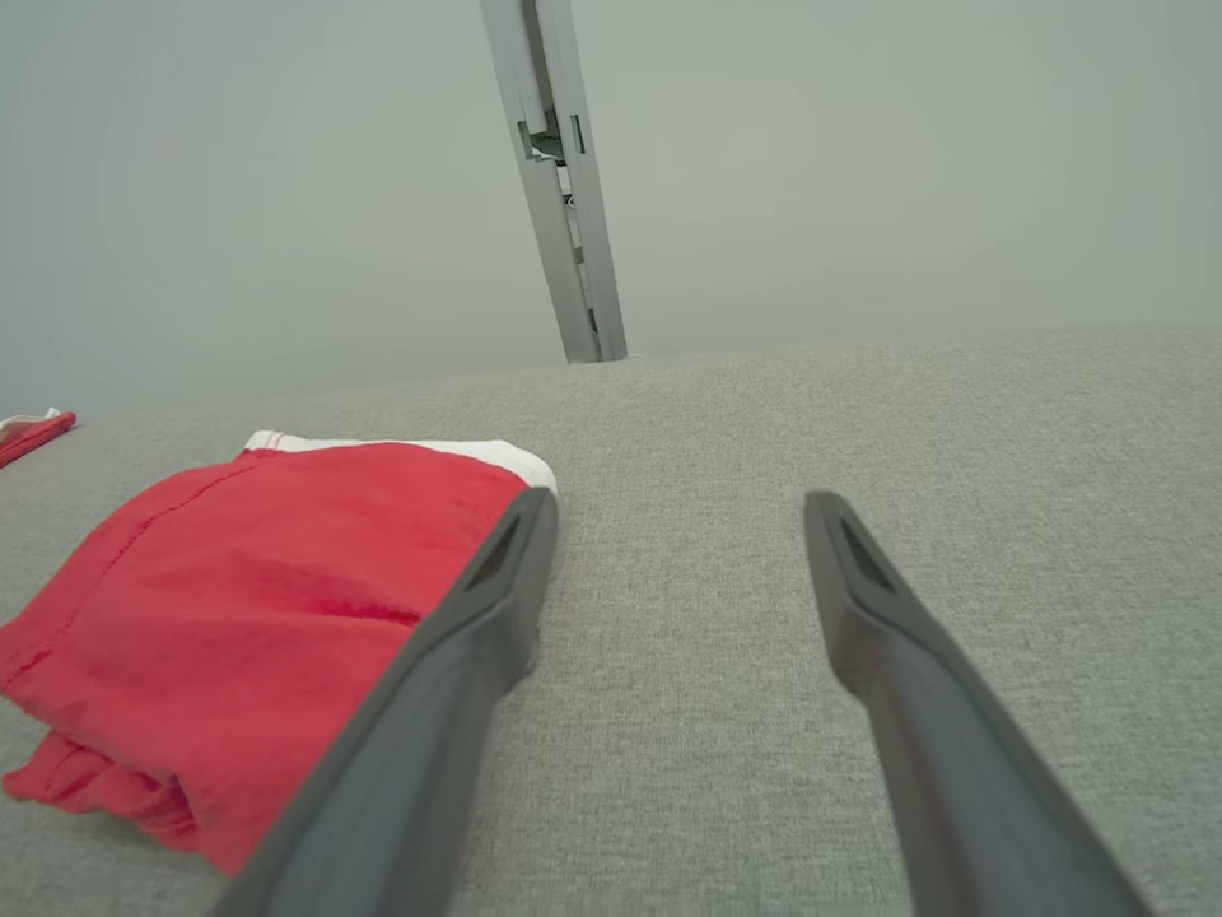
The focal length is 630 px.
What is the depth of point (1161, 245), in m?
0.660
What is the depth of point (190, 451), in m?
0.404
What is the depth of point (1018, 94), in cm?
59.3
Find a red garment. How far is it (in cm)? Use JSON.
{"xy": [196, 651], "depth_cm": 16.9}
